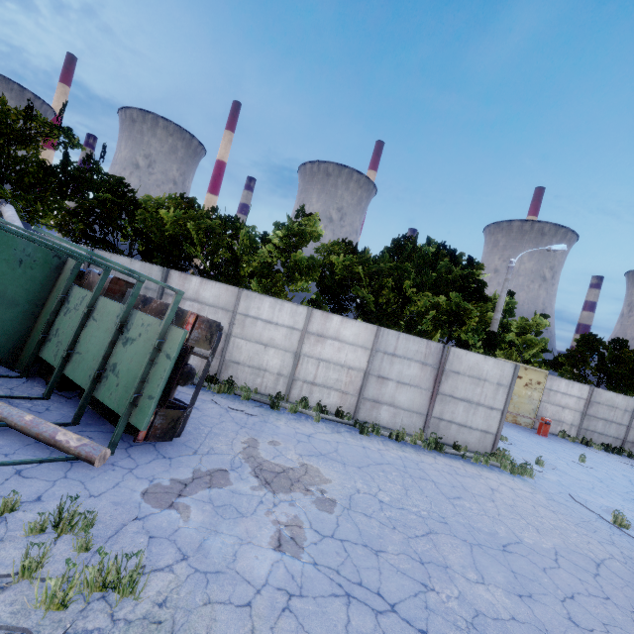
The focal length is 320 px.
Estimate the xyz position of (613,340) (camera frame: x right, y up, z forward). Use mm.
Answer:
(23545, -1847, 25156)

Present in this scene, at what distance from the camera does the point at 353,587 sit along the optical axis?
449 cm

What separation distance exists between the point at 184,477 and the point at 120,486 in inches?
41.5

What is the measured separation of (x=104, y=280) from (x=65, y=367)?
2.22 metres

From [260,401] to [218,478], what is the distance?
5.12 m

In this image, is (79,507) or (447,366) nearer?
(79,507)

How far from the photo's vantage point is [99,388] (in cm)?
675

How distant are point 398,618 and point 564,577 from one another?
4203 mm

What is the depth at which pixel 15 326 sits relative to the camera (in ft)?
27.7

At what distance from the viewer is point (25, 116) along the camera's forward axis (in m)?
15.9

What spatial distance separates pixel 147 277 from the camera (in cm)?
574

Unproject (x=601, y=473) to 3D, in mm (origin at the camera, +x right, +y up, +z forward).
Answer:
(13041, -7144, 14516)

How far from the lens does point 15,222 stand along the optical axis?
11.4 meters

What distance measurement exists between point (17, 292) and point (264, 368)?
7.49 m

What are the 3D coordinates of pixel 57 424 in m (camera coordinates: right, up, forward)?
(-5.20, -2.16, 6.37)

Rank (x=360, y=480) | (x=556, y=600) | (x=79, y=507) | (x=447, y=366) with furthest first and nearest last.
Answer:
(x=447, y=366), (x=360, y=480), (x=556, y=600), (x=79, y=507)

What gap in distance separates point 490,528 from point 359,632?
15.6 feet

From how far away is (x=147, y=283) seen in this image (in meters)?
12.0

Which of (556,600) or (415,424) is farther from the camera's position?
(415,424)

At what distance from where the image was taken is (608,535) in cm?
835

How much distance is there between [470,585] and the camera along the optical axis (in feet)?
16.9

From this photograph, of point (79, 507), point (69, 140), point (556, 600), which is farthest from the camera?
point (69, 140)

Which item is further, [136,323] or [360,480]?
[360,480]
